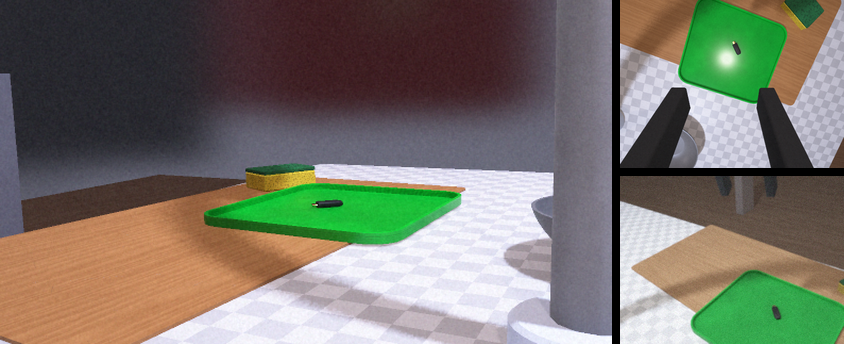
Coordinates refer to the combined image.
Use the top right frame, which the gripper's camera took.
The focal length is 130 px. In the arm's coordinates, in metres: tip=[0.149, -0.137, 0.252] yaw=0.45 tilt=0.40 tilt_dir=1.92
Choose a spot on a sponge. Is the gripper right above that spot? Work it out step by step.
Sponge: at (802, 12)
Going straight down, the gripper lands at: (724, 70)
Offset right in the picture ≈ 0.212 m
Offset up in the picture ≈ 0.158 m
Picture right, in the arm's axes = (cos(yaw), sin(yaw)) = (cos(0.45), sin(0.45)) = (0.900, 0.435)
Picture up, in the arm's axes = (-sin(yaw), cos(yaw)) = (-0.435, 0.900)
Move = offset right * picture right + offset up * picture up = 0.212 * (0.900, 0.435) + 0.158 * (-0.435, 0.900) = (0.122, 0.234) m
Goal = tip + move = (0.149, -0.137) + (0.122, 0.234) = (0.271, 0.097) m
Length of the move = sqrt(0.122^2 + 0.234^2) = 0.264 m
Lined up (within 0.02 m)? 0.264 >= 0.02, so no
